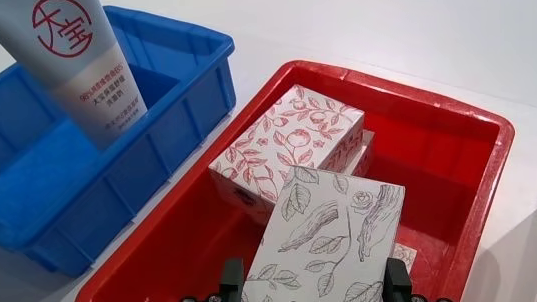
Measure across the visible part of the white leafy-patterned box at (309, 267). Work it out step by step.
Real size ≈ 5.5 cm
Edges: (256, 256), (381, 283)
Size in pixels = √((381 - 256)² + (283 - 256)²) = 128 px
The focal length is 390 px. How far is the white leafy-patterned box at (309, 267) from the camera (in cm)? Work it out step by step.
Depth = focal length × real size / size in pixels = 390 × 5.5 / 128 = 16.8 cm
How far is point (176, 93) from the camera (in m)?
0.317
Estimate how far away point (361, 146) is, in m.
0.311
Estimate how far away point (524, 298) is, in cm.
28.5
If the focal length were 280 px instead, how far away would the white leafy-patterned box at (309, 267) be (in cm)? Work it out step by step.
Depth = focal length × real size / size in pixels = 280 × 5.5 / 128 = 12.0 cm
